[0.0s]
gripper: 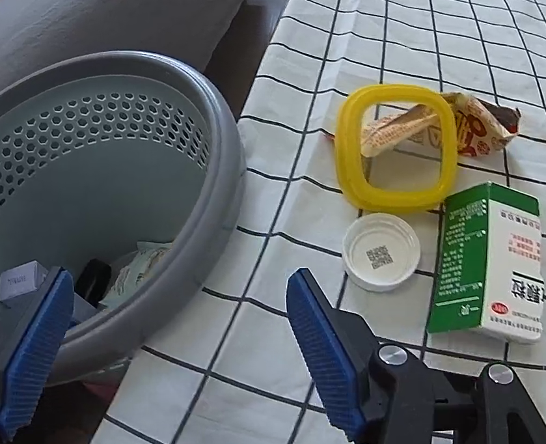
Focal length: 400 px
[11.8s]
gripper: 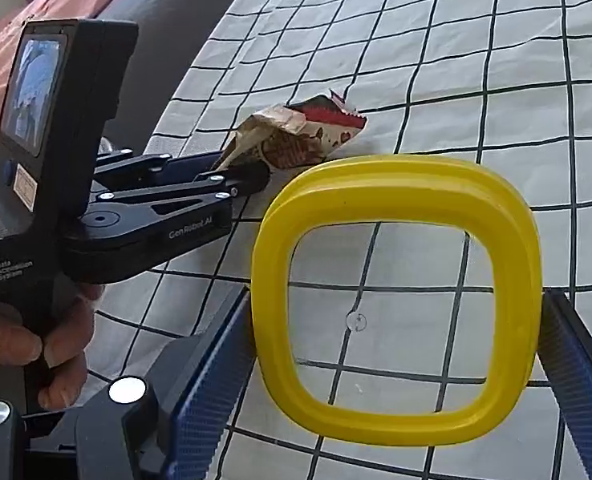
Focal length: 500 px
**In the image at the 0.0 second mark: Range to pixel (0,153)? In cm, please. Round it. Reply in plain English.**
I'd say 30cm.

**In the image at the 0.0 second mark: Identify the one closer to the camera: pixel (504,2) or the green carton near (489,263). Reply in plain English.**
I'd say the green carton near (489,263).

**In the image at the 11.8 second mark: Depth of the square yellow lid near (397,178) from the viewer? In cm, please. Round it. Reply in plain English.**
The camera is 10cm from the square yellow lid near (397,178).

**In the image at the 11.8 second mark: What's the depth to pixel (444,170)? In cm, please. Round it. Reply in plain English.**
That's 10cm.

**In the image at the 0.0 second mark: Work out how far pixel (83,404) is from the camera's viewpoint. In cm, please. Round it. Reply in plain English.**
Estimated at 50cm.

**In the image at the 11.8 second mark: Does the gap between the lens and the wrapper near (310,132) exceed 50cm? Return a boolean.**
false

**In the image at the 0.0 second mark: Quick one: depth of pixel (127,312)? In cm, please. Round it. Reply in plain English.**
Looks like 17cm.

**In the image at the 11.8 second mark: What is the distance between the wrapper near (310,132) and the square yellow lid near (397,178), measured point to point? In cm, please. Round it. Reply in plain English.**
Approximately 17cm.

